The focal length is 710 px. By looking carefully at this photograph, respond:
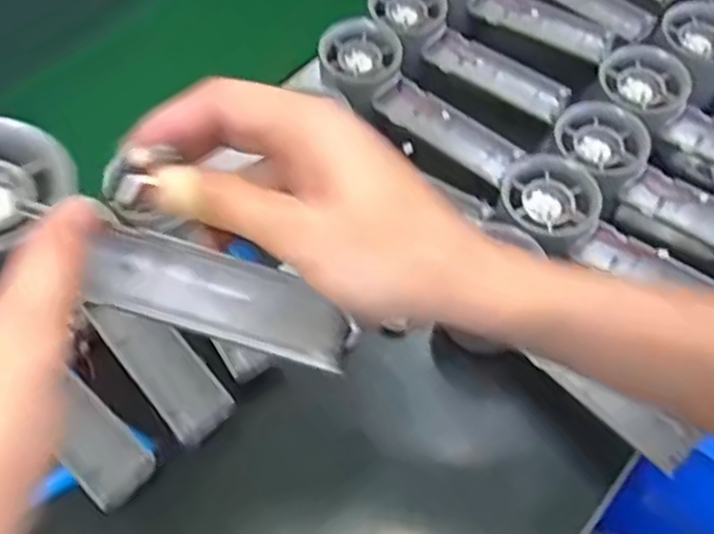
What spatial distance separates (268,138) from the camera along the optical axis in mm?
250

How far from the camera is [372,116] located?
0.49m

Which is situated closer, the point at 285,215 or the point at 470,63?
the point at 285,215

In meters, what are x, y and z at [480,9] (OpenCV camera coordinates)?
(0.094, -0.197, 0.534)

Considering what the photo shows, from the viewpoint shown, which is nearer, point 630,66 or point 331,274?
point 331,274

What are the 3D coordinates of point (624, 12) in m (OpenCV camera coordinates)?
(0.203, -0.193, 0.536)

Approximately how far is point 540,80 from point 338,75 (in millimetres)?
149

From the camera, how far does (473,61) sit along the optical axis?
0.51 metres

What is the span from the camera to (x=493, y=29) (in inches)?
21.07

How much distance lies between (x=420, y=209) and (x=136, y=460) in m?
0.22

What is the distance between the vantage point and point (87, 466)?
36.5 centimetres

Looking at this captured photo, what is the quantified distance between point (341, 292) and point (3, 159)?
5.05 inches

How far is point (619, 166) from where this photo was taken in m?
0.44

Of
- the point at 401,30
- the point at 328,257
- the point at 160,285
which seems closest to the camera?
the point at 328,257

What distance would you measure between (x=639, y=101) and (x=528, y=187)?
4.31 inches

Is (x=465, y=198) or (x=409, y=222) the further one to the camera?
(x=465, y=198)

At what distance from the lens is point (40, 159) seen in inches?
9.85

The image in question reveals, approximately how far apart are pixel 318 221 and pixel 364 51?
0.29m

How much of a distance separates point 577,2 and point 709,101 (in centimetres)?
12.3

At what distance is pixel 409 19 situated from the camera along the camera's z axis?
510 mm

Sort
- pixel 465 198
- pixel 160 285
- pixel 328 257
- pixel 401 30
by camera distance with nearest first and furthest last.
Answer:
pixel 328 257, pixel 160 285, pixel 465 198, pixel 401 30

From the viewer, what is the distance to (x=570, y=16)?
0.53 meters

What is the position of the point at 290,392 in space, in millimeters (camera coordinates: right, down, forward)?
(-50, 93, 538)
